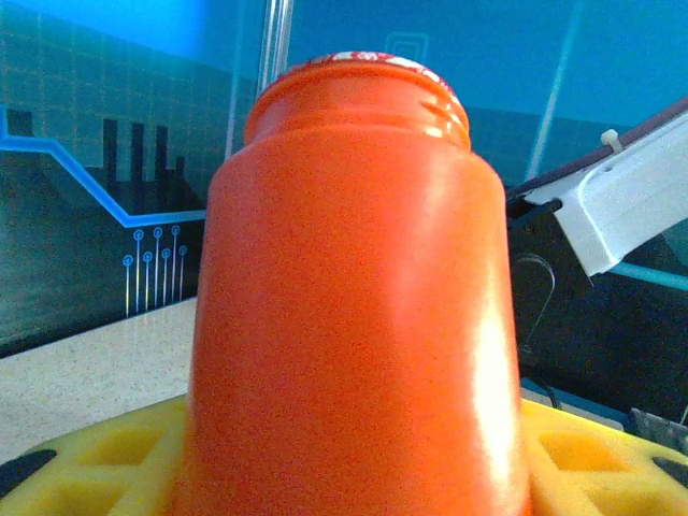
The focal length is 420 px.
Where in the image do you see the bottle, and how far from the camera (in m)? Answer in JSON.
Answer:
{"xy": [355, 324], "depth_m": 0.049}

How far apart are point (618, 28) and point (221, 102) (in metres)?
0.614

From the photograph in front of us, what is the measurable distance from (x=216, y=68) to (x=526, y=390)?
28.88 inches

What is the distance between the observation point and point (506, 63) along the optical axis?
0.609 m

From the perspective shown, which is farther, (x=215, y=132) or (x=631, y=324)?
(x=215, y=132)

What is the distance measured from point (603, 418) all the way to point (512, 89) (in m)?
0.495

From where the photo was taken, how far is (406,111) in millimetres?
62

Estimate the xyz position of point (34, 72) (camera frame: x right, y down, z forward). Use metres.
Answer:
(-0.360, -0.216, 0.483)

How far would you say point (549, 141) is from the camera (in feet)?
1.972

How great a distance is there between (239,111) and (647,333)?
2.549 feet

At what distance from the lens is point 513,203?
291 mm

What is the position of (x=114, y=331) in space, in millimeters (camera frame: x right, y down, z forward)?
(-335, 108, 606)

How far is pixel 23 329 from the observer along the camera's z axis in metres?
0.537

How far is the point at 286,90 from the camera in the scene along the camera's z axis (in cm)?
6.5

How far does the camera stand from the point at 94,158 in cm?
56.8

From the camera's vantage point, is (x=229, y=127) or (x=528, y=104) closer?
(x=528, y=104)

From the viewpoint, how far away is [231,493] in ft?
0.158

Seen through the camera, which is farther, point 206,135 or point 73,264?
point 206,135
